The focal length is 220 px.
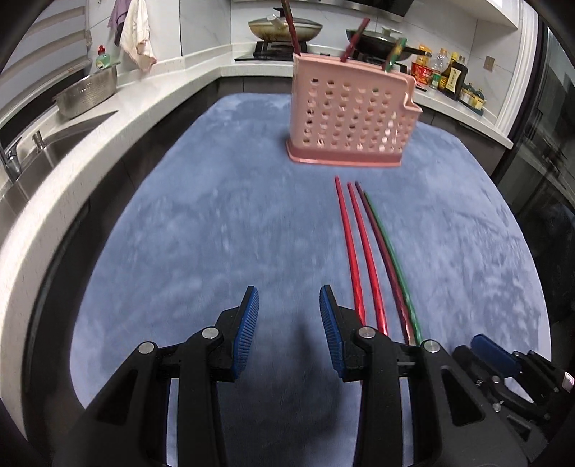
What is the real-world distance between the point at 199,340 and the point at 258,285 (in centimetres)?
11.9

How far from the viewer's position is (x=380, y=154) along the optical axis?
29.7 centimetres

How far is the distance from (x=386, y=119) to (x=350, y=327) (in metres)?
0.27

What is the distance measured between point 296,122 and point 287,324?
23.3 cm

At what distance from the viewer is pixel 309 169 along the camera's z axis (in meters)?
0.29

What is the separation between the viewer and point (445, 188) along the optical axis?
0.30 meters

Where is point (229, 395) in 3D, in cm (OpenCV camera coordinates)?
(-4.5, 12.4, 13.1)

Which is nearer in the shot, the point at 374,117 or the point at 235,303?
the point at 235,303

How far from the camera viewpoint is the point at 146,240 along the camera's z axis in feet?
0.69

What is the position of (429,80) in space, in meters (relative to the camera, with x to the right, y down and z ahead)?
(0.769, -0.828, 0.795)

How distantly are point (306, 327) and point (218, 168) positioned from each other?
0.23m

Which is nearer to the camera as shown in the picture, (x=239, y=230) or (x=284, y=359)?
(x=284, y=359)

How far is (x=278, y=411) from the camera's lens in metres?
0.13

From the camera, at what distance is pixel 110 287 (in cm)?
17.1

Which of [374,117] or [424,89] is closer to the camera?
[374,117]

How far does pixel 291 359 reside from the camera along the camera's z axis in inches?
6.01

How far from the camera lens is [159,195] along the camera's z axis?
0.25 metres

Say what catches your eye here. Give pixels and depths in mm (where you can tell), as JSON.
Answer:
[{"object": "steel colander", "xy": [86, 93]}, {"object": "pink perforated holder", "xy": [348, 119], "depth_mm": 246}, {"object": "sink", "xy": [54, 151]}, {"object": "stove", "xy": [272, 54], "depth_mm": 686}, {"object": "blue cloth", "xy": [179, 234], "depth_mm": 217}]
